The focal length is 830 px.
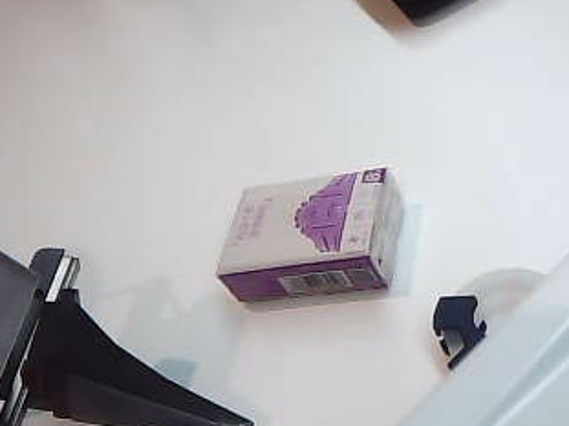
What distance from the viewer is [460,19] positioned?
0.47 meters

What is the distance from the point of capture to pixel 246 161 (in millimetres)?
466

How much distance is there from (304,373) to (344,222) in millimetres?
66

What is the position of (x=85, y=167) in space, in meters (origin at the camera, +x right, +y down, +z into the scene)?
(-0.122, -0.028, 0.533)

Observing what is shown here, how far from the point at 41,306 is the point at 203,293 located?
115 mm

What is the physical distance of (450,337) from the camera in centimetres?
30.8

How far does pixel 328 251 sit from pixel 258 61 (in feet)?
0.73

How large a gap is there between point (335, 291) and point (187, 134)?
18.8 cm

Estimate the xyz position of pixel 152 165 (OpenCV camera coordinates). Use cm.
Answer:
(-7.7, -2.8, 50.3)

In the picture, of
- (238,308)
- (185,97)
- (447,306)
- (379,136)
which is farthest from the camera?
(185,97)

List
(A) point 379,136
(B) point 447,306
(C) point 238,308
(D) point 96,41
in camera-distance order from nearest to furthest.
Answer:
1. (B) point 447,306
2. (C) point 238,308
3. (A) point 379,136
4. (D) point 96,41

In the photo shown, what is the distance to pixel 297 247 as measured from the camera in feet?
1.17

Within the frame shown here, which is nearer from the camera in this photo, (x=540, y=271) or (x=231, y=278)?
(x=540, y=271)

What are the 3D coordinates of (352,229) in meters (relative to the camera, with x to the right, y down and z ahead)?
(0.028, 0.007, 0.349)

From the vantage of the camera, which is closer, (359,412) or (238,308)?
(359,412)

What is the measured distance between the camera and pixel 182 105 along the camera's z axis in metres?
0.54

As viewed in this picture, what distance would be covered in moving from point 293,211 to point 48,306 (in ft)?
0.38

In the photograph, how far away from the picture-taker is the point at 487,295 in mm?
318

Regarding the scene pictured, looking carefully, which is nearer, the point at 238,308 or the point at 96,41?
the point at 238,308

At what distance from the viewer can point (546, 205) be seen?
34.9 cm

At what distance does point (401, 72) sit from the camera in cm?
46.2

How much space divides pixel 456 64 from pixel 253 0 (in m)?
0.20

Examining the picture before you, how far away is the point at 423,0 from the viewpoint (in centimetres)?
47.6
